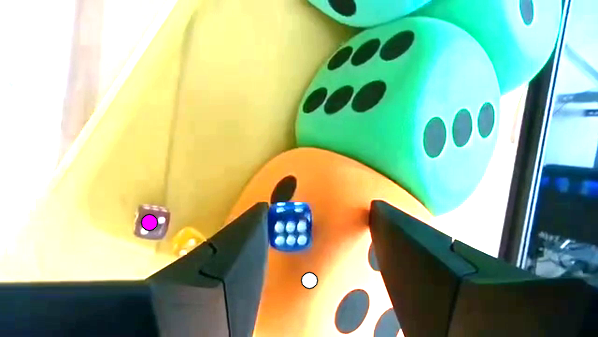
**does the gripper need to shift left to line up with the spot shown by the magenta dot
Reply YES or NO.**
YES

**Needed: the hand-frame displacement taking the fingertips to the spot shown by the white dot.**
0.6 cm to the left, 1.8 cm down, 0.9 cm back

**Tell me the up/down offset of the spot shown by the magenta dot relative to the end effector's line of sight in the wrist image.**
1.9 cm down

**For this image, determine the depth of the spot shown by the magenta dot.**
around 14.4 cm

